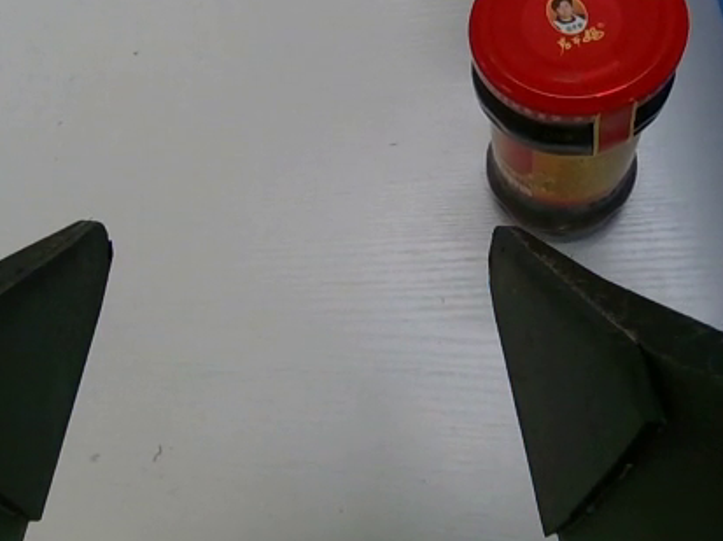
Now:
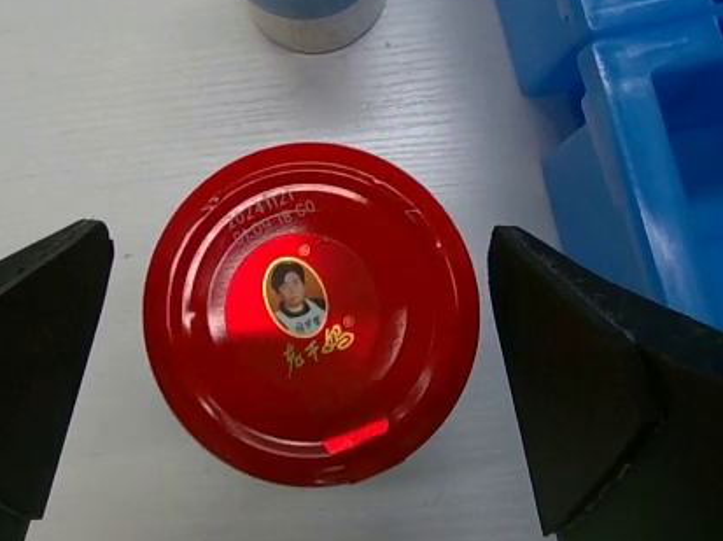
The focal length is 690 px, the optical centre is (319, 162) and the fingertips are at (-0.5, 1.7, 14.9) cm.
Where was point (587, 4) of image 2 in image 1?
out of view
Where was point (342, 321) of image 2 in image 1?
[596, 25]
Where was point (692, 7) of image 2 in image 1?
out of view
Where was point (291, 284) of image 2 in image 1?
[564, 7]
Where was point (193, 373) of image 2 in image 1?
[500, 54]
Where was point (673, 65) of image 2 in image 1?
out of view
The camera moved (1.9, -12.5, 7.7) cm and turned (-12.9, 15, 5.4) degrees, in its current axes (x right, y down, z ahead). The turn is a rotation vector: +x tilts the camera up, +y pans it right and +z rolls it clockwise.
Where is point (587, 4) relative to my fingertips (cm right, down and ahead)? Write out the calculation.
Same point in image 1: out of view, so can't triangulate
Depth ≈ 16.3 cm
Right of the camera = (x − centre x) × depth / focal length = (587 − 319) × 16.3 / 690 = 6.3 cm
Down from the camera = (y − centre y) × depth / focal length = (4 − 162) × 16.3 / 690 = -3.7 cm
Offset = (right, down, depth) − fingertips = (6.3, -3.7, 16.3) − (-0.5, 1.7, 14.9) = (6.8, -5.4, 1.4) cm
Is that point where the fingertips would close? no
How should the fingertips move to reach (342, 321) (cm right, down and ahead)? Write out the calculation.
Same point in image 1: (596, 25)
Lens distortion: small
Without the rotation = (596, 25) rotated by (12.9, -15, -5.4) degrees = (393, -150)
Parallax in y = -150 − 321 = -471 px
Pixels from centre = -150 − 162 = -312 px
Depth = (focal length × move down − pixels from centre × move ahead) / parallax = (690 × (-12.5) − (-312) × 7.7) / (-471) = (-8625 − (-2402.4)) / (-471) = -6222.6 / (-471) = 13.2 cm
Right of the camera = (x − centre x) × depth / focal length = (342 − 319) × 13.2 / 690 = 0.4 cm
Down from the camera = (y − centre y) × depth / focal length = (321 − 162) × 13.2 / 690 = 3.0 cm
Offset = (right, down, depth) − fingertips = (0.4, 3.0, 13.2) − (-0.5, 1.7, 14.9) = (0.9, 1.3, -1.7) cm
Is that point where the fingertips would close? yes
